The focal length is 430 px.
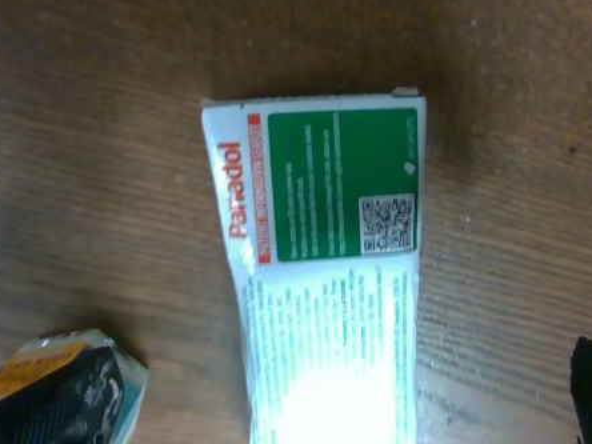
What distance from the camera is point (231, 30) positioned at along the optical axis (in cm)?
11.8

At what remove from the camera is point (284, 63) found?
120 mm

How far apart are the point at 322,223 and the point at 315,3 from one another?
0.062m

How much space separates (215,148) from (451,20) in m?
0.076

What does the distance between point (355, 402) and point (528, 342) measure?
0.071 meters

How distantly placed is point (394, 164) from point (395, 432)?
73 mm

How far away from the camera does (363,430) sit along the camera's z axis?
0.379 ft

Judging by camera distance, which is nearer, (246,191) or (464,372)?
(246,191)

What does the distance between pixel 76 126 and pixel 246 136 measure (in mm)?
59

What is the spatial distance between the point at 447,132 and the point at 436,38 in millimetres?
27

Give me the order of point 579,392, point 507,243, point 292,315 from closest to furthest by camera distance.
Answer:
point 579,392
point 292,315
point 507,243

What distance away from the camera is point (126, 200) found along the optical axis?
0.130m

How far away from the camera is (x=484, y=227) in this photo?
0.132 metres

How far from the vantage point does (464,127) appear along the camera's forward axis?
0.407 feet

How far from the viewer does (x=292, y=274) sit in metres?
0.102

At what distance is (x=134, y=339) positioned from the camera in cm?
14.2

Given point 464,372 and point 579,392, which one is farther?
point 464,372

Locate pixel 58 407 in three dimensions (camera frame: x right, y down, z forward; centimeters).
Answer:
(-3.8, 3.0, 7.3)

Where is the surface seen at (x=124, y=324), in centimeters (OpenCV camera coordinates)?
(-5.3, 3.2, 14.1)

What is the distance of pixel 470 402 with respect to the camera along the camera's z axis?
0.489 ft

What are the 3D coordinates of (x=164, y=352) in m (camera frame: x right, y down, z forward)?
(-0.042, 0.042, 0.143)

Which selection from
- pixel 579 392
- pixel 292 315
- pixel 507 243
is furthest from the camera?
pixel 507 243
